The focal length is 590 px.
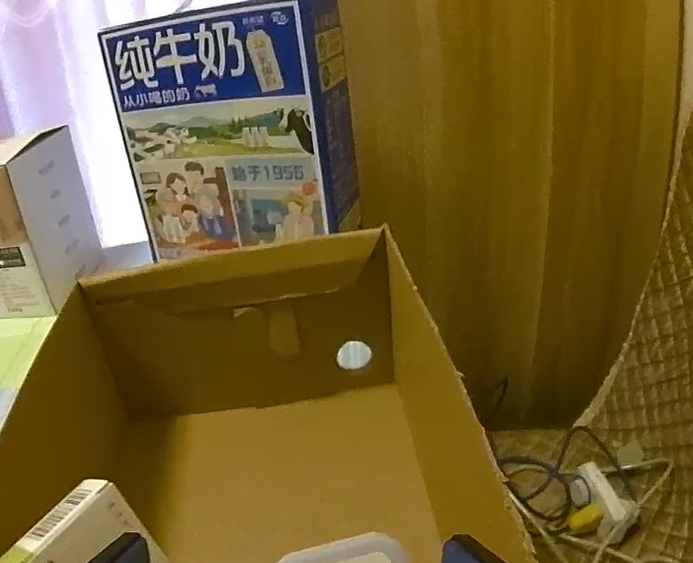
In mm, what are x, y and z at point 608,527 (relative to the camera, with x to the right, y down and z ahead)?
(342, 296, 675)

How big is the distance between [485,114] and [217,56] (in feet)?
1.134

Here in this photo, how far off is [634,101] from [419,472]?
24.61 inches

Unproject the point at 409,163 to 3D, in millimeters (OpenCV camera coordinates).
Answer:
(79, -148, 747)

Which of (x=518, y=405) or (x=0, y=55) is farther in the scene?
(x=0, y=55)

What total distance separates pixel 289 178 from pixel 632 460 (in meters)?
0.586

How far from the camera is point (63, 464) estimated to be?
30.4 cm

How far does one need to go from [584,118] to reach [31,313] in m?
0.719

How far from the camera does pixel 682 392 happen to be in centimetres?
67.2

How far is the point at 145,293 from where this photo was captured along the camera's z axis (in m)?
0.390

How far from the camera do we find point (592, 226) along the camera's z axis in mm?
820

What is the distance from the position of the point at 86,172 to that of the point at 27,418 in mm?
1400

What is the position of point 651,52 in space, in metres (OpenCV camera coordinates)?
(0.408, -0.325, 0.703)

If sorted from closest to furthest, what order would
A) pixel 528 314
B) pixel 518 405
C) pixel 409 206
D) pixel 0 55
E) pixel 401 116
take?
pixel 401 116 < pixel 409 206 < pixel 528 314 < pixel 518 405 < pixel 0 55

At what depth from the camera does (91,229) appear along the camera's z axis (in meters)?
0.689

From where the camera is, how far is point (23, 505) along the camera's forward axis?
248 mm

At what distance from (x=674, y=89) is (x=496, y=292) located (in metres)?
0.403

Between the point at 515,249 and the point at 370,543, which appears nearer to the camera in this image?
the point at 370,543

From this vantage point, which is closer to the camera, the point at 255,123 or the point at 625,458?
the point at 255,123

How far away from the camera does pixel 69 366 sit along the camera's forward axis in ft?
1.132

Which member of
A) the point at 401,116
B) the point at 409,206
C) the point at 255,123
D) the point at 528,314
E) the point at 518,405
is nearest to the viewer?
the point at 255,123

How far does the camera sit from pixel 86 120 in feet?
4.788

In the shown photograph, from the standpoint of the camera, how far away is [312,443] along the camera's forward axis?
16.15 inches
